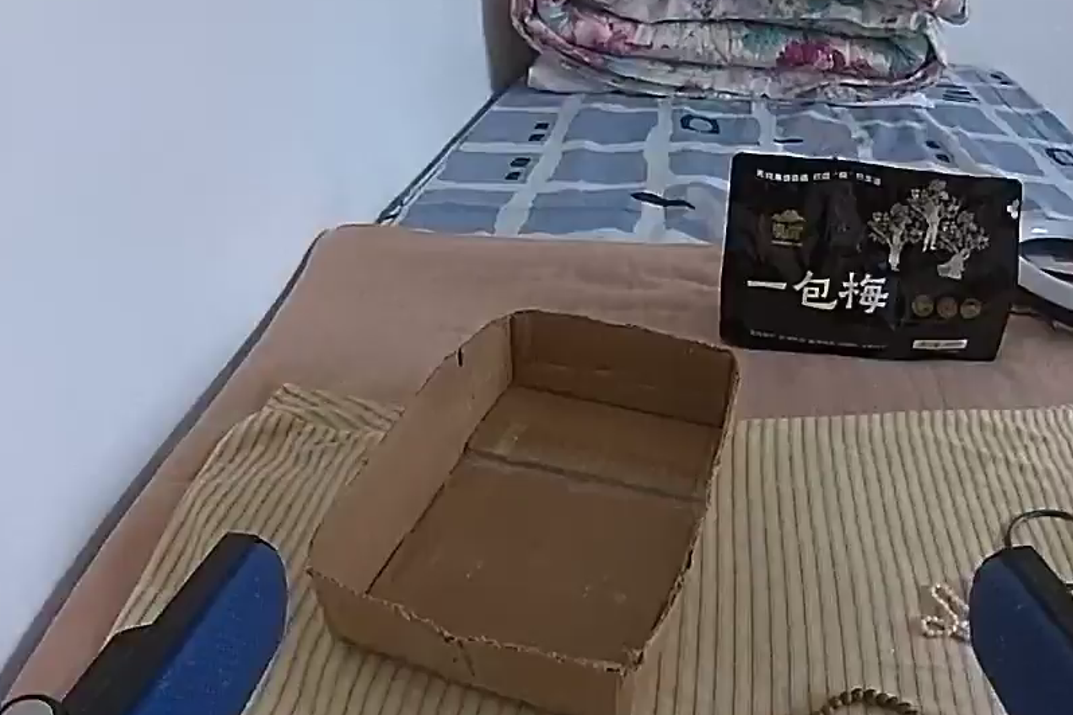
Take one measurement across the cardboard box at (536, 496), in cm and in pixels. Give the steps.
Real span ~ 18.6 cm
Edge pixels: (379, 444), (693, 549)
Span in the image = sqrt((693 - 379)**2 + (549 - 444)**2) = 331 px
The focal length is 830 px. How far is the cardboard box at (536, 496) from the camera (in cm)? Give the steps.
Distance from the camera = focal length * real span / span in the image = 830 * 18.6 / 331 = 46.6 cm
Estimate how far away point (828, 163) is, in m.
0.606
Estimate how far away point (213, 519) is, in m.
0.454
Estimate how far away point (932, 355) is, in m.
0.630
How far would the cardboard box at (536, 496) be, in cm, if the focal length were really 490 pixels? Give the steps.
Distance from the camera = focal length * real span / span in the image = 490 * 18.6 / 331 = 27.5 cm
